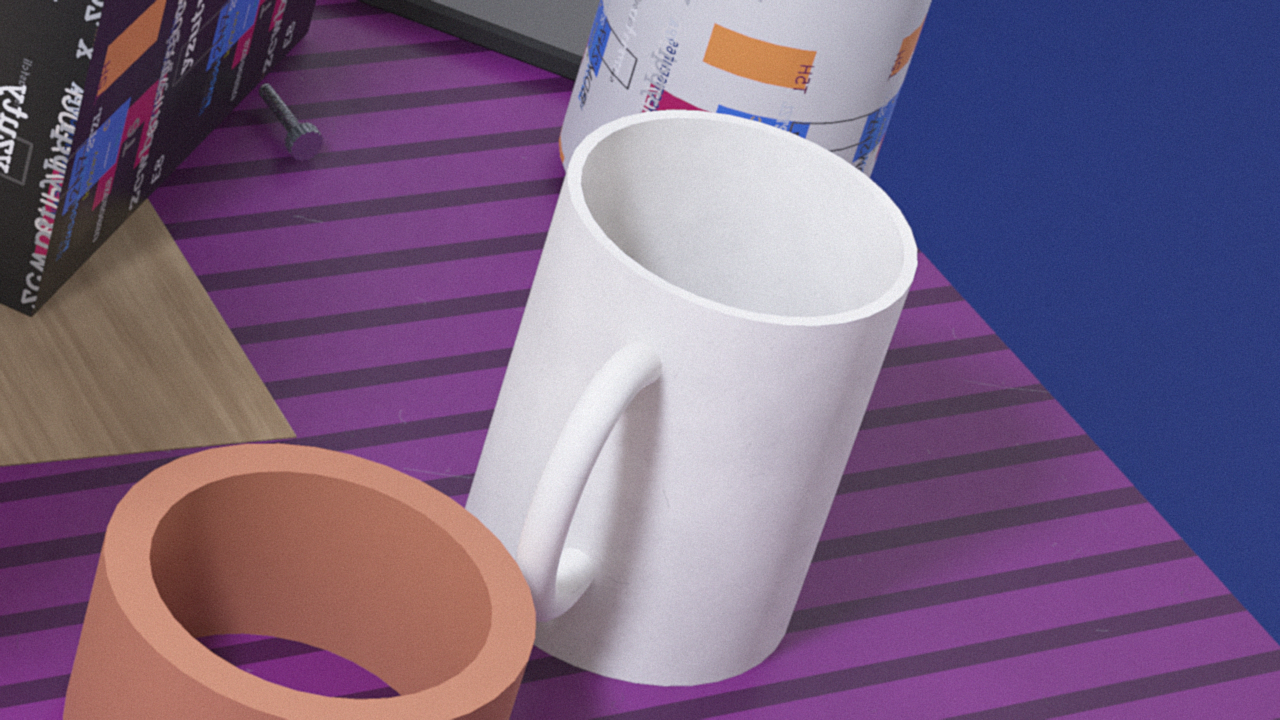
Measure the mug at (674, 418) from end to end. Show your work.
Physical size ~ 13.4 cm
Endpoints: (591, 671), (772, 127)
Size in pixels = sqrt((772 - 591)**2 + (671 - 127)**2) = 573 px
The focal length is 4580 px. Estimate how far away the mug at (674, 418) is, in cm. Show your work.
Distance = focal length * physical size / size in pixels = 4580 * 13.4 / 573 = 107.1 cm
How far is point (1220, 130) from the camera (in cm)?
310.0
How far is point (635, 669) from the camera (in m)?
1.070
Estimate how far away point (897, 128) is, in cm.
299.3
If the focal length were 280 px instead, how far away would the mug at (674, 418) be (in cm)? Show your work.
Distance = focal length * physical size / size in pixels = 280 * 13.4 / 573 = 6.5 cm
